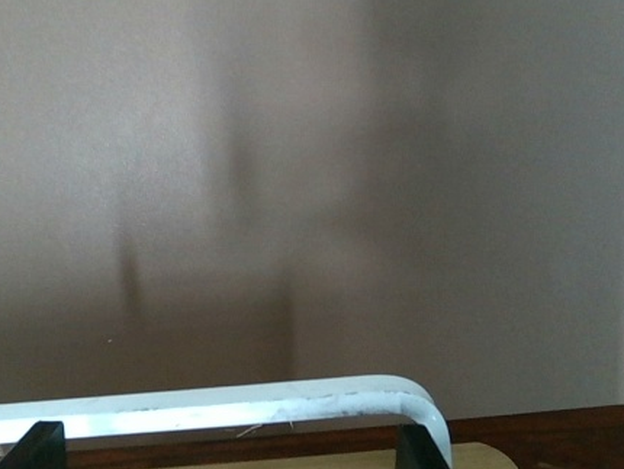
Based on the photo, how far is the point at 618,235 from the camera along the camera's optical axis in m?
0.310

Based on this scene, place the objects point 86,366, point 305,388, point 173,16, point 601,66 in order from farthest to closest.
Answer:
point 86,366 > point 601,66 > point 173,16 > point 305,388

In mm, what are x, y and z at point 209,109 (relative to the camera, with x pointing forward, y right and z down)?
(278, -52, -63)

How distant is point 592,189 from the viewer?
303mm

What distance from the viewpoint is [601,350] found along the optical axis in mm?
327

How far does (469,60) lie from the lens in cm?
28.2

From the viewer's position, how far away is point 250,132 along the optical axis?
28.3 cm

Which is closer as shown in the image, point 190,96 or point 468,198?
point 190,96

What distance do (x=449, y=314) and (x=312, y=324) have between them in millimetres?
75

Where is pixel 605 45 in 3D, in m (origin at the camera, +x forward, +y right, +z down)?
(0.285, 0.144, -0.093)

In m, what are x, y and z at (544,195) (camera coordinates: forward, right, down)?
(0.302, 0.121, -0.021)

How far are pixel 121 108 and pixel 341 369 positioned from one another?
18.4 centimetres

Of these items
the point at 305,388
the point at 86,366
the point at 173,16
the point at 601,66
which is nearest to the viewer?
the point at 305,388

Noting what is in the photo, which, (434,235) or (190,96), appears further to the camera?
(434,235)

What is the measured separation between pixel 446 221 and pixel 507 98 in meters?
0.069

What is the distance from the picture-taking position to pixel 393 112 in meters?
0.285

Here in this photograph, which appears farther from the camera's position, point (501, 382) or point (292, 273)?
point (501, 382)

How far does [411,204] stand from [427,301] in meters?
0.055

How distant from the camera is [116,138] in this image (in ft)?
0.915

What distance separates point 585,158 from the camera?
298mm

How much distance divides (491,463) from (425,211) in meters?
0.145

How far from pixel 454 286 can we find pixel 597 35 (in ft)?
0.469

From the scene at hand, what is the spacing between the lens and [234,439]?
0.192 m
